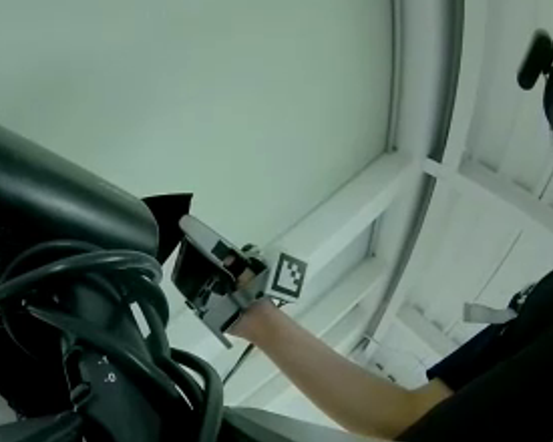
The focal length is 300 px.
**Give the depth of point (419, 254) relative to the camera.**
Somewhere near 247 cm.

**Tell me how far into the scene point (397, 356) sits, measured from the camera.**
Roughly 384 cm from the viewpoint.

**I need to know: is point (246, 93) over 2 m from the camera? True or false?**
False

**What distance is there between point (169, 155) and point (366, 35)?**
Approximately 105 cm.

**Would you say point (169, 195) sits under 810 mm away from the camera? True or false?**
True

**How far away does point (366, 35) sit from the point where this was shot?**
Maybe 132 cm.

